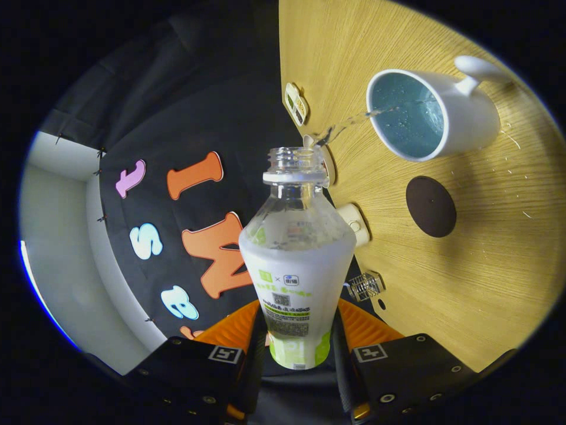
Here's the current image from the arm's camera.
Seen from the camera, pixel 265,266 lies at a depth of 8.1 centimetres.
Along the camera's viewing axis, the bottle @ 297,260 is 7.6 centimetres out.
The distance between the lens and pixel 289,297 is 8.5 centimetres.
